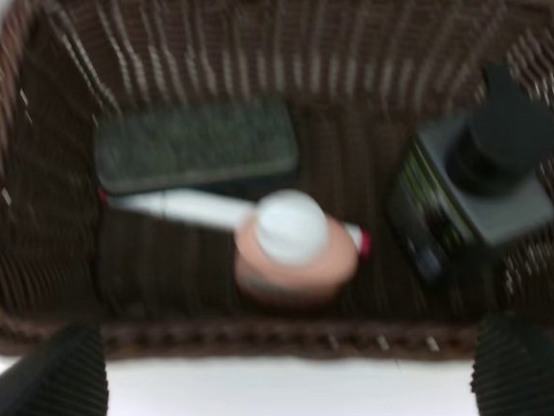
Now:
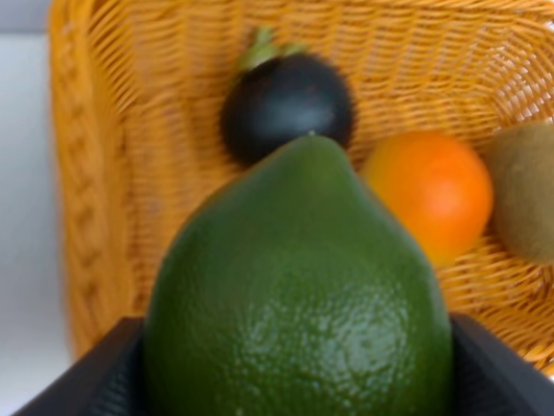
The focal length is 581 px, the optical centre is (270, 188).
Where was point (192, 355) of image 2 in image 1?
out of view
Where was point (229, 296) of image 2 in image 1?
out of view
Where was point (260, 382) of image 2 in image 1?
out of view
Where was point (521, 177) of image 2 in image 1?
out of view
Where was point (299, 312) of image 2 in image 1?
out of view
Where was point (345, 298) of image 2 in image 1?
out of view
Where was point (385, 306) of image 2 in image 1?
out of view
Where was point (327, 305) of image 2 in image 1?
out of view
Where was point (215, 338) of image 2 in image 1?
out of view
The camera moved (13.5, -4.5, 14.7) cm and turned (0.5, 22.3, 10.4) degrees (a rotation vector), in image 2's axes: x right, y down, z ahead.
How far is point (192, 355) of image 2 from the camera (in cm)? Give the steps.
Match in image 1: out of view, so can't triangulate
Depth ≈ 8.9 cm
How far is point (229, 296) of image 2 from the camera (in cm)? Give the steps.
Match in image 1: out of view, so can't triangulate
Depth ≈ 8.8 cm
